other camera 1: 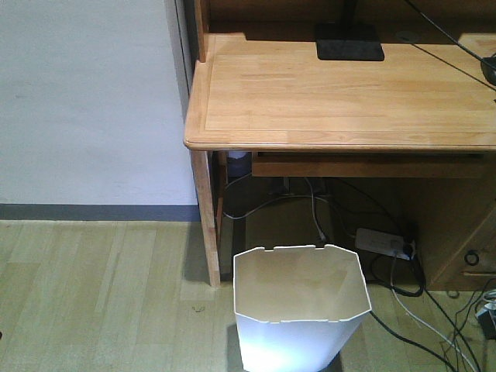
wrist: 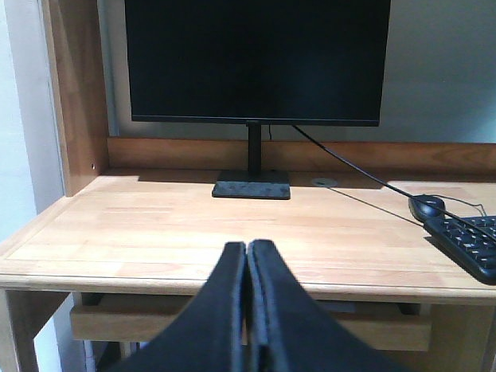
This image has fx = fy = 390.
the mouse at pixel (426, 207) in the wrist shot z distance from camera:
757 mm.
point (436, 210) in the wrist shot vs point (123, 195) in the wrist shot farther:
Point (123, 195) in the wrist shot.
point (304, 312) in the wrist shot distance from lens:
79 mm.
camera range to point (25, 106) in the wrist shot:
796 mm.
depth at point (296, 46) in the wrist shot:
801 mm.
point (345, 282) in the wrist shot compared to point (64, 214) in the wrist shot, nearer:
Point (345, 282) in the wrist shot.
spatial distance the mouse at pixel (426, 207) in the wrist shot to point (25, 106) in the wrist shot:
815 mm.
